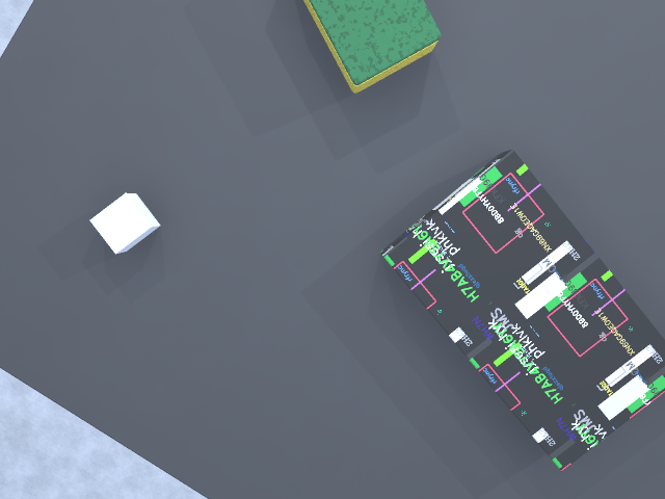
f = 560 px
What is the true 3D distance from the block located at (125,222) to the box located at (533,309)? -> about 33.0 cm
Depth estimate for the block located at (125,222), please. -> about 44.3 cm
Checking: how far is the point at (220,112) from my camera right now? -> about 45.7 cm
Please report the distance between the lens and the box located at (533,309). -> about 43.6 cm
